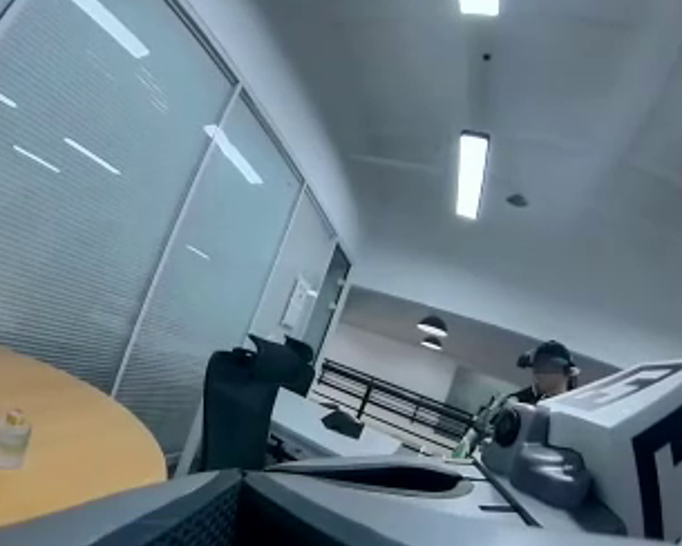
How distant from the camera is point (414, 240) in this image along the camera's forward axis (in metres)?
4.527

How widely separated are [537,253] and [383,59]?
3092 mm

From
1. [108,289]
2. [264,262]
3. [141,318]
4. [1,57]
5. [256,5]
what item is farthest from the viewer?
[264,262]

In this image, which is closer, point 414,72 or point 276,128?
point 276,128

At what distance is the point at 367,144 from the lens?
367.5cm

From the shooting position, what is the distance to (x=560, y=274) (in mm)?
4229

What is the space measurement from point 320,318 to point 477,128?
2.599 m

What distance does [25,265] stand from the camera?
86.4 cm

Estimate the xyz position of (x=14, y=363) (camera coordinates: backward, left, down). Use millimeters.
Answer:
(-691, 978, 263)

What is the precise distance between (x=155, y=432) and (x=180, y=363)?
0.481 metres

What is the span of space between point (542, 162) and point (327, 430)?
309.2 centimetres

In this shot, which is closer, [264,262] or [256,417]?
[256,417]

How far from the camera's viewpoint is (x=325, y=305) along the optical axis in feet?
13.333

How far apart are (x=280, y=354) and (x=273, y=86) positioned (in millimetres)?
1728

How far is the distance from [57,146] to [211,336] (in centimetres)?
144.9

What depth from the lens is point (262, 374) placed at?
42.76 inches

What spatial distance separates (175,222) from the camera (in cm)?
153.7

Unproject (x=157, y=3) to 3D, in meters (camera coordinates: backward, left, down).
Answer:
(-1.118, 0.694, -1.197)

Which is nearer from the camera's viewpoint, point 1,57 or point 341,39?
point 1,57

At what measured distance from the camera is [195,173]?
1.593m

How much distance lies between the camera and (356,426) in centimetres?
174.0

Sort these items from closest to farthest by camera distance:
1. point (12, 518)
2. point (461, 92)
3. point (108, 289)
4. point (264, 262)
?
point (12, 518) < point (108, 289) < point (264, 262) < point (461, 92)

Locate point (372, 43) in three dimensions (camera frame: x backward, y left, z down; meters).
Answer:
(-2.458, -0.317, -1.765)
